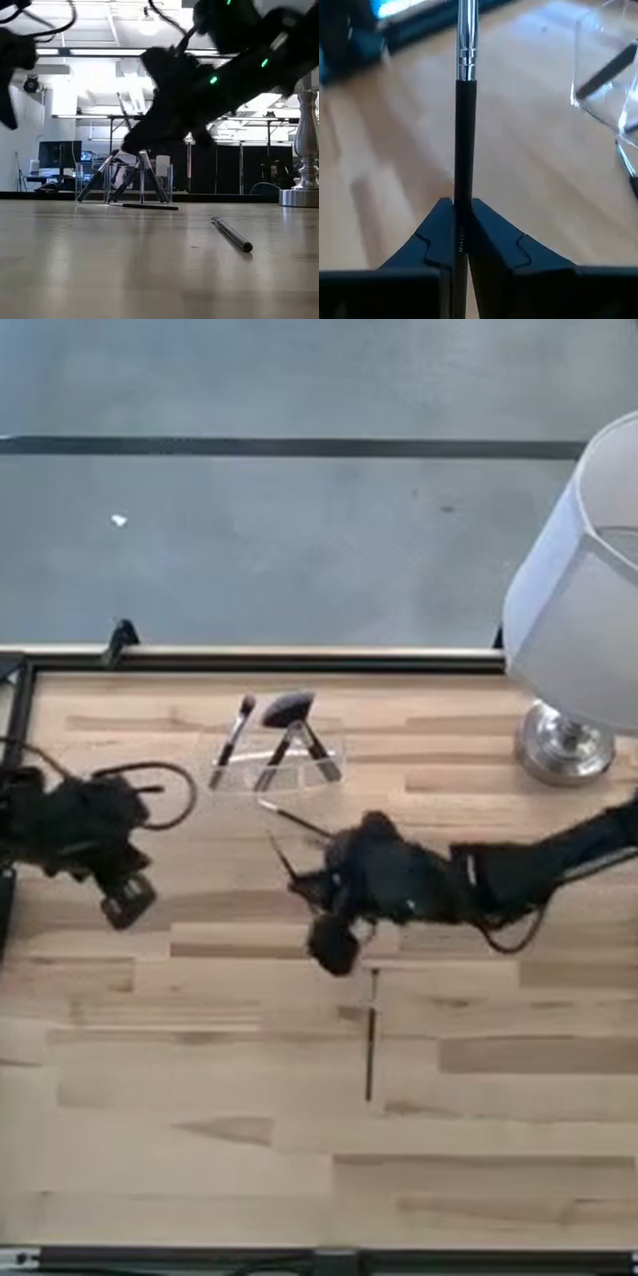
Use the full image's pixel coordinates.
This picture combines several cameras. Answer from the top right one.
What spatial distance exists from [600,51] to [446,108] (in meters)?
0.181

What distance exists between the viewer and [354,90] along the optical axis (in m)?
0.371

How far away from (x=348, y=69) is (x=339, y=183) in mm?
223

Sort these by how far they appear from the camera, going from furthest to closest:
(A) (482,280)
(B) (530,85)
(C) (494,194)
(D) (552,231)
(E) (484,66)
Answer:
(E) (484,66)
(B) (530,85)
(C) (494,194)
(D) (552,231)
(A) (482,280)

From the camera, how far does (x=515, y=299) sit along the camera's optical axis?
5.9cm

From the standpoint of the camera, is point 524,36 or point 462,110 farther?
point 524,36

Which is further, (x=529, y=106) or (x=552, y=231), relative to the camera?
(x=529, y=106)

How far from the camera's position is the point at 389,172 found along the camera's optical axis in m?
0.258

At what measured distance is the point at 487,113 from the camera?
0.295m

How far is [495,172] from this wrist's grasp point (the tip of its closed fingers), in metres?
0.133

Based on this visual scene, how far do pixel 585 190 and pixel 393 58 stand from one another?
32.8 centimetres

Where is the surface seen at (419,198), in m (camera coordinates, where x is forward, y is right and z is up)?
(0.233, -0.049, -0.032)

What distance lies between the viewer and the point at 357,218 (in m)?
0.227

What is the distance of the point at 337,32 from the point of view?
1.224 ft

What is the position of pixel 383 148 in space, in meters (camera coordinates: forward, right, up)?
(0.282, -0.097, 0.011)

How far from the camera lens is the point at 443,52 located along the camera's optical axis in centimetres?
39.9

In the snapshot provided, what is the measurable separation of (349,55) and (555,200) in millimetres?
351

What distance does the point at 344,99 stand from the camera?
1.181 feet

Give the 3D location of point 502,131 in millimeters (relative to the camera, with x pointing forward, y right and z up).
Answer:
(273, 21, 26)

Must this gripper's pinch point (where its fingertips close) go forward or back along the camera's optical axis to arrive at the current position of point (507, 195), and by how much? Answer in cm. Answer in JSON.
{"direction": "forward", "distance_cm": 11.5}

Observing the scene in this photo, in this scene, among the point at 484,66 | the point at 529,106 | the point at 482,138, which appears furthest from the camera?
the point at 484,66

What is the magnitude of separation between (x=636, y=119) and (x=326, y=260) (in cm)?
27.5

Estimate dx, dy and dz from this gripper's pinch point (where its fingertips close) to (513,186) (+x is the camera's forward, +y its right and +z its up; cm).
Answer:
(12.0, 3.2, -0.2)

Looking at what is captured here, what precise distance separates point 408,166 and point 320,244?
0.099m

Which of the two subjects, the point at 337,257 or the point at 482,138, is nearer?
the point at 337,257

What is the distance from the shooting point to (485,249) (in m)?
0.077

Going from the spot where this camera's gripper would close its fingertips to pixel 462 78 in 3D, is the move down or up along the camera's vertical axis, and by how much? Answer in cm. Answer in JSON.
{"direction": "up", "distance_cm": 4.3}
